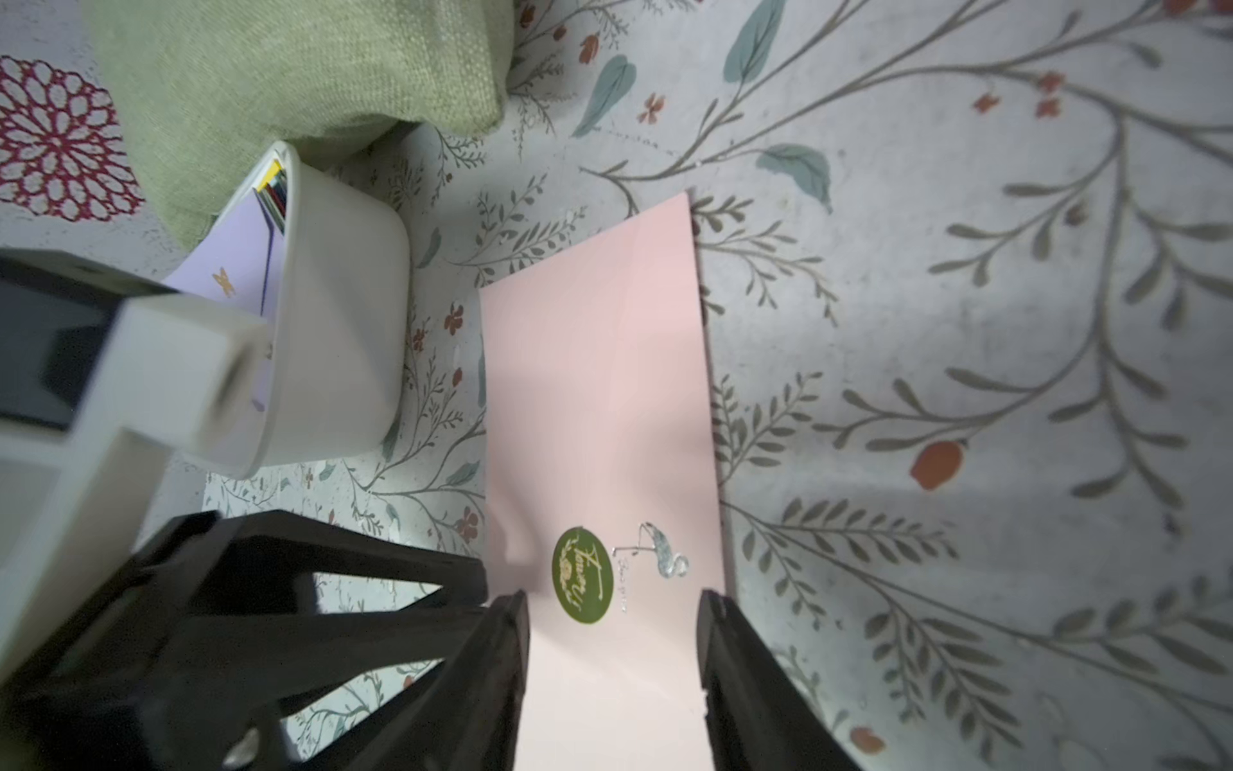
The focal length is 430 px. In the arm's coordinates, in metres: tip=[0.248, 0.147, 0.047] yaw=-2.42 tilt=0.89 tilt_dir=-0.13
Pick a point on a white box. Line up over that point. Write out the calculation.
White box: pixel (347, 320)
Spot straight below the gripper: (699, 583)
Error right in the picture ~ -0.166 m
Error up in the picture ~ 0.093 m
Picture right, in the arm's axes = (cos(yaw), sin(yaw)) = (cos(-2.42), sin(-2.42)) = (-0.751, -0.661)
Picture up, in the arm's axes = (-sin(yaw), cos(yaw)) = (0.661, -0.751)
Move = error right * picture right + error up * picture up = -0.166 * (-0.751, -0.661) + 0.093 * (0.661, -0.751) = (0.186, 0.040) m
New position = tip + move = (0.248, 0.147) + (0.186, 0.040) = (0.434, 0.187) m
Length of the move = sqrt(0.186**2 + 0.040**2) = 0.190 m
Lined up to begin with (within 0.02 m)? 0.190 >= 0.02, so no
